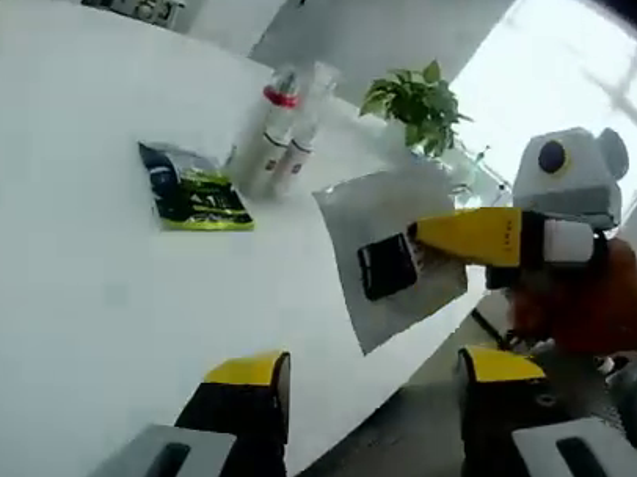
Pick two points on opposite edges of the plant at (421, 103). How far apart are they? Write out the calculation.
Real size ≈ 30.7 cm
Opposite edges: (386, 79), (453, 126)
Size in the image = √((453 - 386)² + (126 - 79)²) = 82 px
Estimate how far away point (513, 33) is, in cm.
235.7
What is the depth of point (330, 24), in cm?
310.7
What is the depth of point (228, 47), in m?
2.622
